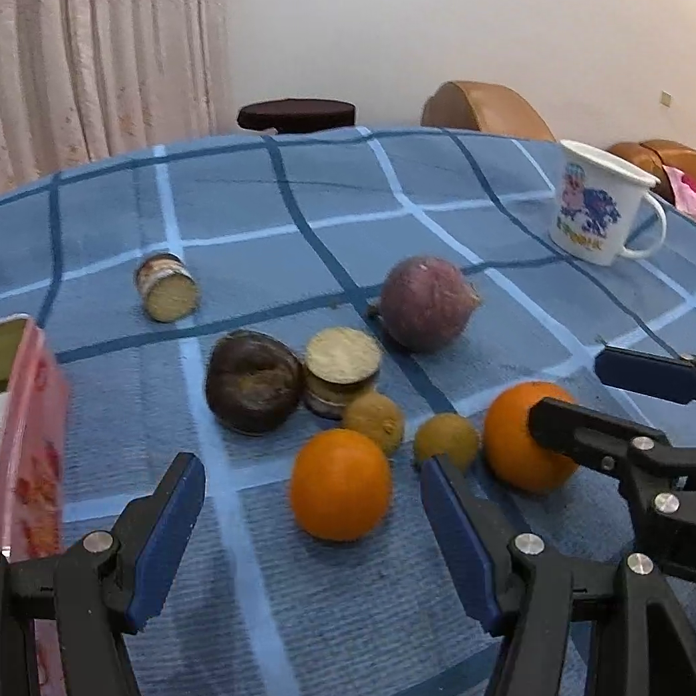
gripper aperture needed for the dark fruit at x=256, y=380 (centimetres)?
4.0 centimetres
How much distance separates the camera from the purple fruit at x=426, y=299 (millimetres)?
188 millimetres
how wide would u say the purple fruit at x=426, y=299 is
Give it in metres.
0.047 metres
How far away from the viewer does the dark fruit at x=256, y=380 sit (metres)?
0.166 metres
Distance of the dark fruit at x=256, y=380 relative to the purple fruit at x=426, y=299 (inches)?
3.5 inches
